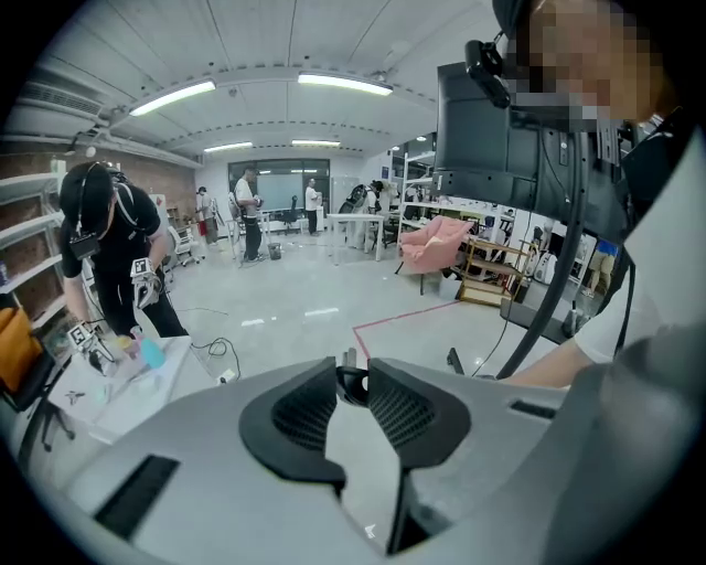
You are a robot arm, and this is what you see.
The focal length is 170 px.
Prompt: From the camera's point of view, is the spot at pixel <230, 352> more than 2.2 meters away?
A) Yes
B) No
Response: B)

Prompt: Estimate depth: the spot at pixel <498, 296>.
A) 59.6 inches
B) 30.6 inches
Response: A)

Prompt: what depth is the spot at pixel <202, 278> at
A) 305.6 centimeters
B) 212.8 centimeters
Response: B)

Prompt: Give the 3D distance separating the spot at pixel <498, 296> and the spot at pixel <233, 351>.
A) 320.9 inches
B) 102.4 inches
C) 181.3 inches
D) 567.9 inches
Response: B)

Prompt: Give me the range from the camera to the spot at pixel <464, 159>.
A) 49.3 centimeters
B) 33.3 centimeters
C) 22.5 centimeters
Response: A)

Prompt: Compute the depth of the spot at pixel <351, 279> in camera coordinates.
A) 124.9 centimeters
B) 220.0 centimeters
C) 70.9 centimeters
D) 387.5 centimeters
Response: B)

